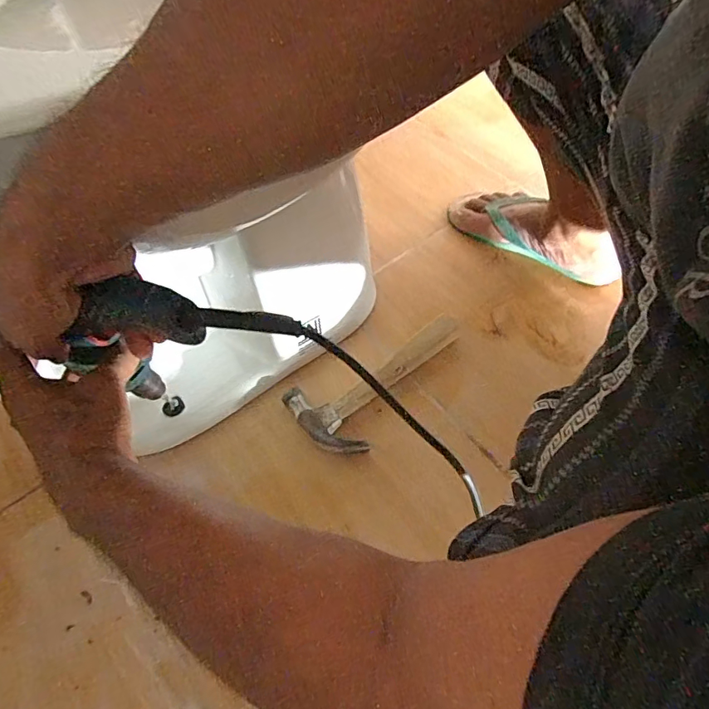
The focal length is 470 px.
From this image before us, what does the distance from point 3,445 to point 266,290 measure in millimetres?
397

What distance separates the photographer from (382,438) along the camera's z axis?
0.582 metres

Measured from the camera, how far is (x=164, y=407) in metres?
0.577

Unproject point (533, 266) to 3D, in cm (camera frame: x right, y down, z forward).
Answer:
(27.4, -13.2, 71.7)

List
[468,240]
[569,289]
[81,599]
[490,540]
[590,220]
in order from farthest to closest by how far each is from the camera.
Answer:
1. [468,240]
2. [569,289]
3. [590,220]
4. [81,599]
5. [490,540]

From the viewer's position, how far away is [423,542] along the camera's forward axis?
1.634 feet

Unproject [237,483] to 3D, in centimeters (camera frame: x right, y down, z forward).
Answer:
(-13.9, 15.6, 55.8)

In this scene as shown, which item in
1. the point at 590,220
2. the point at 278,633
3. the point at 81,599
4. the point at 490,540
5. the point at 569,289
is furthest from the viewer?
the point at 569,289

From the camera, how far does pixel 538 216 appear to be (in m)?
0.676

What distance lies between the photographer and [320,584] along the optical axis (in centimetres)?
22.6

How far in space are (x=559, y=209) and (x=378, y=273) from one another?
0.259 meters

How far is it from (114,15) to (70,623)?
59.9 cm

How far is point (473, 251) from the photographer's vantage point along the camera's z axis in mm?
743

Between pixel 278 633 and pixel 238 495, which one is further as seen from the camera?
pixel 238 495

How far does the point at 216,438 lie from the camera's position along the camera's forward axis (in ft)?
1.923

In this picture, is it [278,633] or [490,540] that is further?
[490,540]

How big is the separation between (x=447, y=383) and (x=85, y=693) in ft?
1.693

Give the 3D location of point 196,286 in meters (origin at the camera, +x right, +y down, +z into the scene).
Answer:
(-0.209, -0.088, 0.639)

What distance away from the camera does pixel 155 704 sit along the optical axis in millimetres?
441

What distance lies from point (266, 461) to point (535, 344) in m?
0.391

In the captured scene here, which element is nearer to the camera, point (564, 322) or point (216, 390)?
point (216, 390)

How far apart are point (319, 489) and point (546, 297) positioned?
0.425 m

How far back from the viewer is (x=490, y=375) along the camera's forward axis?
2.020 ft
